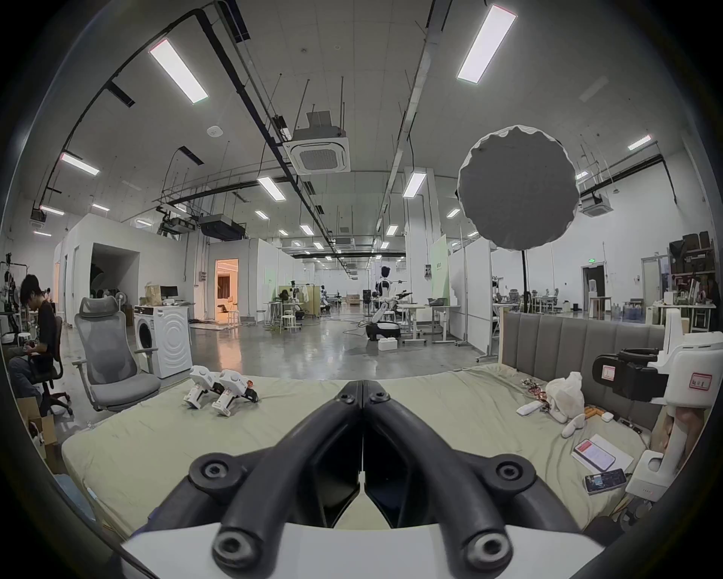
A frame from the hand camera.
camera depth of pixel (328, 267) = 304.4 in.
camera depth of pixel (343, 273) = 305.2 in.
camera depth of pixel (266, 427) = 25.0 in.
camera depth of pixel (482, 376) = 40.5 in.
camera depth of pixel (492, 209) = 44.6 in.
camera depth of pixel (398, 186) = 263.8 in.
